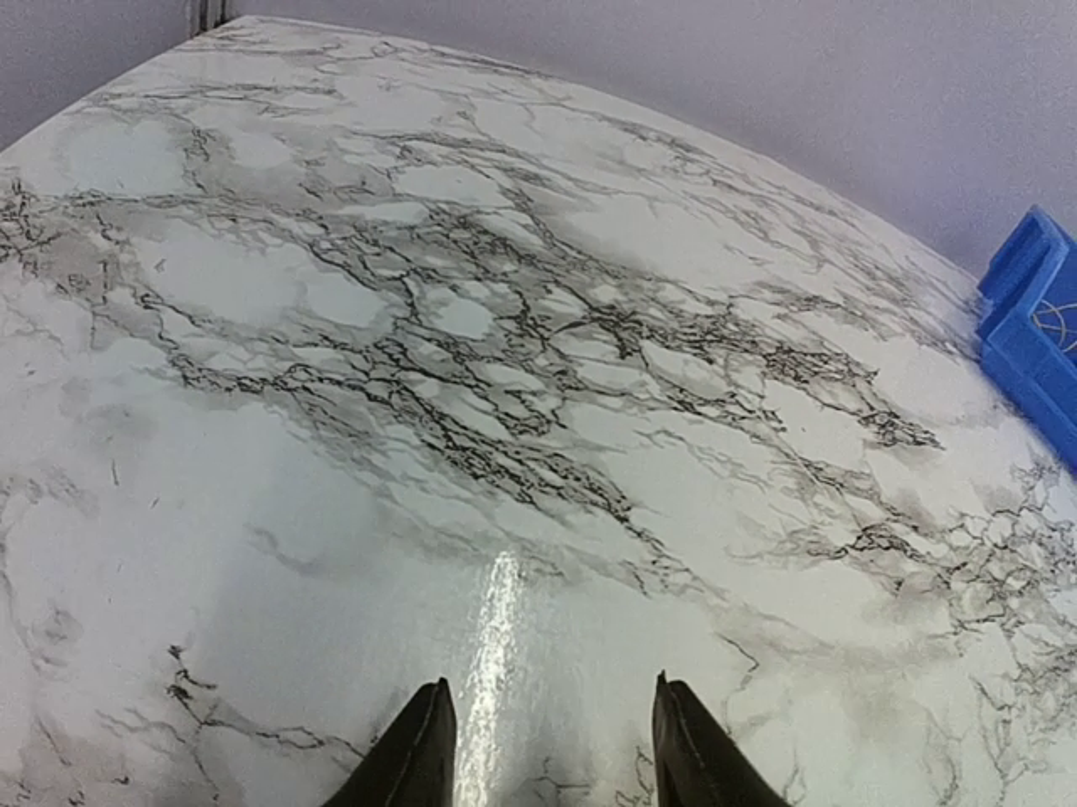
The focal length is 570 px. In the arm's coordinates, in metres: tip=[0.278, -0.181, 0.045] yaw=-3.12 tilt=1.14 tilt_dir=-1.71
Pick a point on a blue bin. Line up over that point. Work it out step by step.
Blue bin: pixel (1027, 328)
Where the gripper would land: (505, 734)
Offset right in the picture ≈ 0.337 m
Offset up in the picture ≈ 0.208 m
Picture right, in the arm's axes = (cos(yaw), sin(yaw)) = (cos(-3.12), sin(-3.12)) = (-1.000, -0.022)
Picture up, in the arm's axes = (-sin(yaw), cos(yaw)) = (0.022, -1.000)
Move = offset right * picture right + offset up * picture up = 0.337 * (-1.000, -0.022) + 0.208 * (0.022, -1.000) = (-0.332, -0.215) m
Goal = tip + move = (0.278, -0.181) + (-0.332, -0.215) = (-0.054, -0.396) m
Length of the move = sqrt((-0.332)^2 + (-0.215)^2) = 0.396 m
Already lined up (within 0.02 m)? 0.396 >= 0.02, so no
